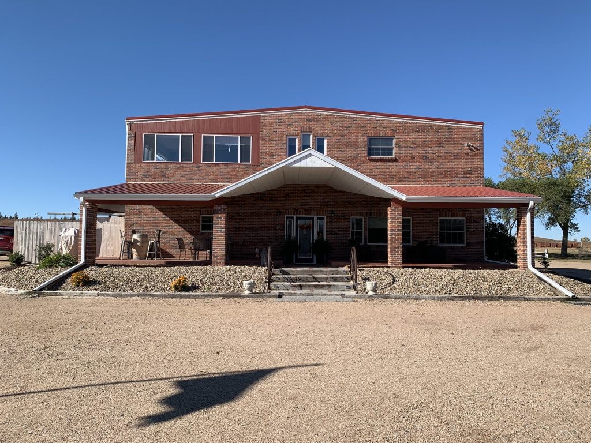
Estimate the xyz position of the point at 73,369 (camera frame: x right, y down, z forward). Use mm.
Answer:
(-2798, 1867, 5191)

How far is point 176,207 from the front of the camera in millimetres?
16969

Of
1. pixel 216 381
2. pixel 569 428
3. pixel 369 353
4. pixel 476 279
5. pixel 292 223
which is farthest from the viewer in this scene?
pixel 292 223

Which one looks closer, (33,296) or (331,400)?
(331,400)

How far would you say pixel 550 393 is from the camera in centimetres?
452

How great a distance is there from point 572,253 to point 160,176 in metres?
39.4

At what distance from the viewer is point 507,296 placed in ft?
37.2

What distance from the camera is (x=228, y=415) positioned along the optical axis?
3928mm

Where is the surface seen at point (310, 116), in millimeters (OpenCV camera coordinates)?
(625, -4473, 17484)

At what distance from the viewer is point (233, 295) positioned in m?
11.3

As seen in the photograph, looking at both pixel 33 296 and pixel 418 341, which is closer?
pixel 418 341

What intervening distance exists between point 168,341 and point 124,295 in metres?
5.38

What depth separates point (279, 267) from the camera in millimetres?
14148

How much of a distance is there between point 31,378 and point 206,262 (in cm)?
1019

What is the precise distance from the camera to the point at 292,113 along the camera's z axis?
57.3ft

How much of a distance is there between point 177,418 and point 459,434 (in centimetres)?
255

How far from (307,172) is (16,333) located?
9.71 meters

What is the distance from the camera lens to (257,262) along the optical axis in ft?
49.2

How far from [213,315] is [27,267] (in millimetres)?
8847

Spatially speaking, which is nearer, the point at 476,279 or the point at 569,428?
the point at 569,428

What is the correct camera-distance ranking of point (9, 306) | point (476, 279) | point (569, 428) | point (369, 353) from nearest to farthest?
point (569, 428) → point (369, 353) → point (9, 306) → point (476, 279)

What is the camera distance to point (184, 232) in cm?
1681

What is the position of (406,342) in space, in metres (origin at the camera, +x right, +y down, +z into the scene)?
(1.79, 1.97, 6.66)
